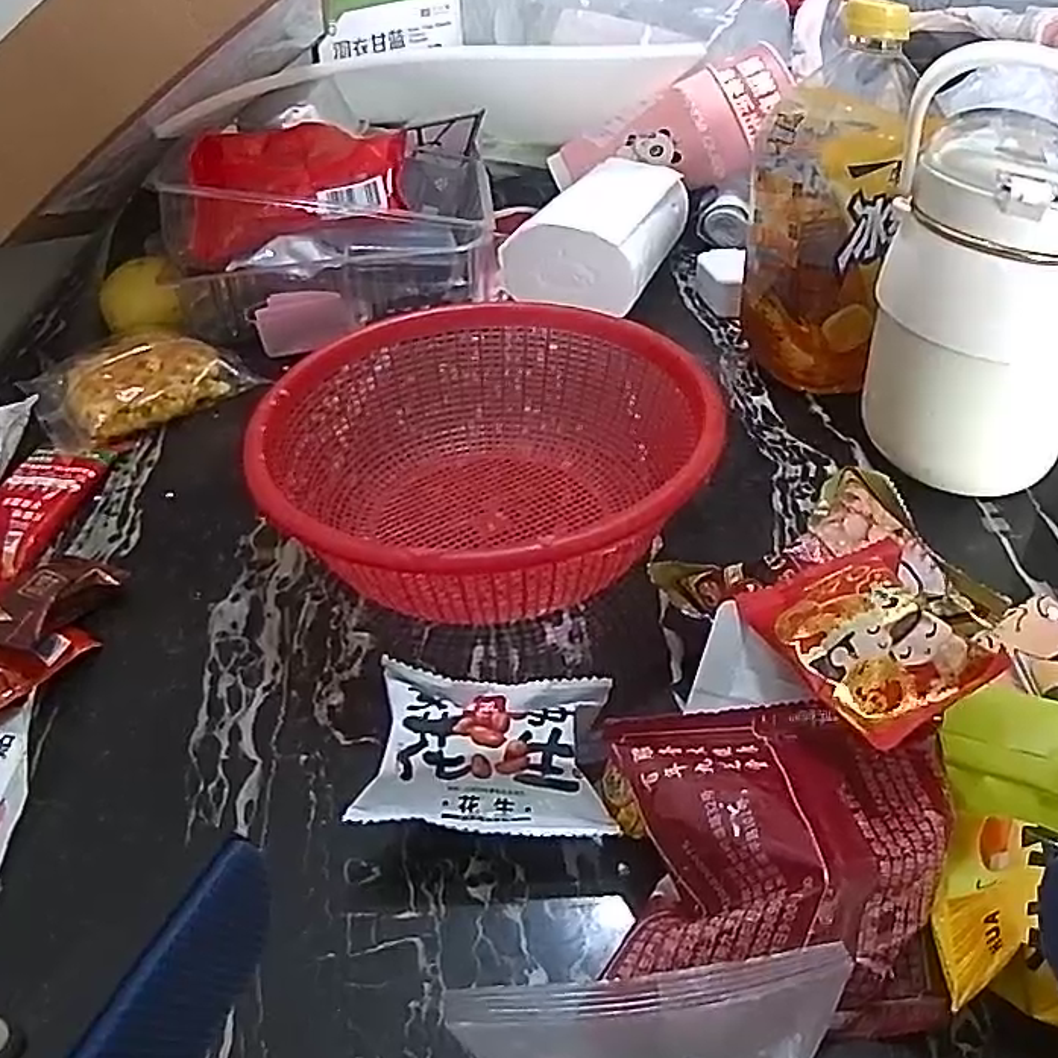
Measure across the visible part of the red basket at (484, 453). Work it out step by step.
Actual size: about 16.6 cm
Opposite edges: (243, 464), (715, 464)
Size in the image = 715 - 243 = 472 px
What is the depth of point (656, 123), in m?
0.579
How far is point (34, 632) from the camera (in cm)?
28.9
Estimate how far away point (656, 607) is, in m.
0.345
